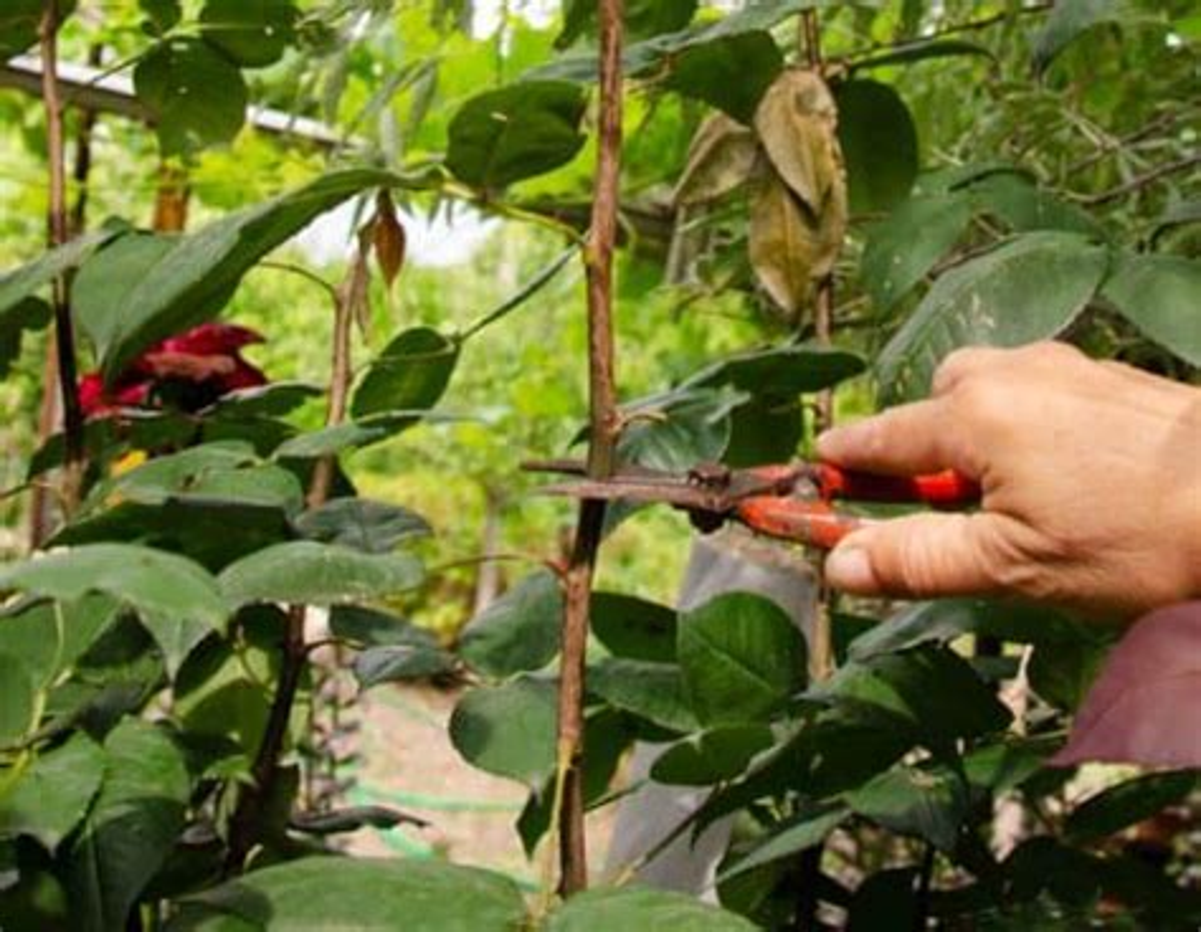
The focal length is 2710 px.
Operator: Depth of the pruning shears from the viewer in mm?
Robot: approximately 1002 millimetres
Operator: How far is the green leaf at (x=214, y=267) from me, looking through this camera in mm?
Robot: approximately 951 millimetres
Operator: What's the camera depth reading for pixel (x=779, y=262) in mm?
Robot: approximately 1197 millimetres
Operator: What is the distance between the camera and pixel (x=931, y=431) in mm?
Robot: approximately 932 millimetres
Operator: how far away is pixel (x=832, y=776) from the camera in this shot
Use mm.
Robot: approximately 1042 millimetres
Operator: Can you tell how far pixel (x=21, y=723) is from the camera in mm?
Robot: approximately 946 millimetres
